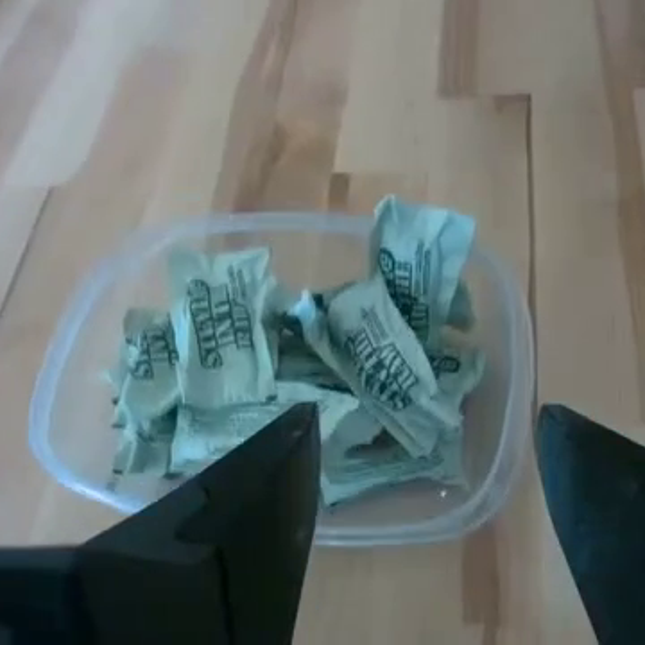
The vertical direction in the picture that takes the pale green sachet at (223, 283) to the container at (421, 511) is down.
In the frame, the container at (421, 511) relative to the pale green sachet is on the right.
